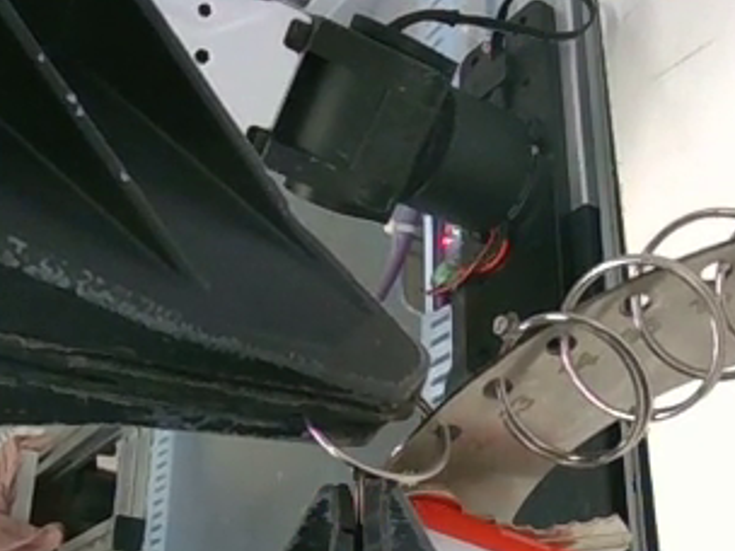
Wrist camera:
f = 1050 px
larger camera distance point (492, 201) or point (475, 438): Point (492, 201)
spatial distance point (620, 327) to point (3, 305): 8.3 centimeters
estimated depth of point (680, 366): 15.1 centimeters
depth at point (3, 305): 12.1 centimeters
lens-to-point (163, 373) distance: 13.4 centimeters
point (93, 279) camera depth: 13.0 centimeters
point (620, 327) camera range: 14.9 centimeters
